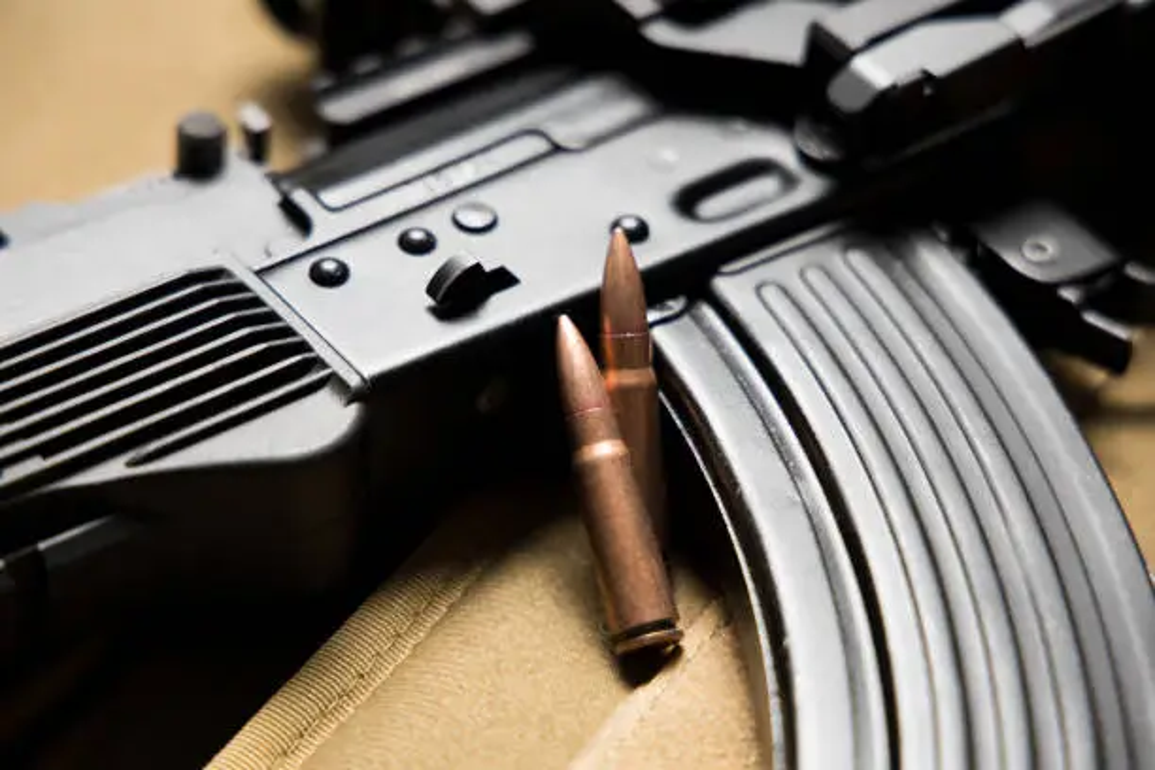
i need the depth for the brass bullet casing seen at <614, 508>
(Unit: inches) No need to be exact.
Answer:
16
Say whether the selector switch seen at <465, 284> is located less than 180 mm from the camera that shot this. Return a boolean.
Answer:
False
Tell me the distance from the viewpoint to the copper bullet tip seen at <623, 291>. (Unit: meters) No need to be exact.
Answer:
0.41
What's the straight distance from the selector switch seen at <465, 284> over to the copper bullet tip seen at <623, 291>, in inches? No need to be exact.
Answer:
1
